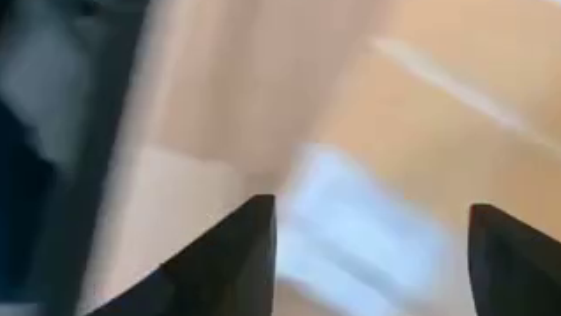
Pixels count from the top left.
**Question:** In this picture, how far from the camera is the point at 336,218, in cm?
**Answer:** Around 15.0 cm

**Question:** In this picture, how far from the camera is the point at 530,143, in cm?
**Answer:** Around 13.6 cm

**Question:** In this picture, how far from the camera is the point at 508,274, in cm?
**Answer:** Around 8.6 cm

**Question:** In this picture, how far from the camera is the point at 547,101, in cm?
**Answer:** Around 13.6 cm

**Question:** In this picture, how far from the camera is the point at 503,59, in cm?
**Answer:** Around 14.0 cm

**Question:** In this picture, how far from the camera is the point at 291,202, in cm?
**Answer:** Around 15.3 cm

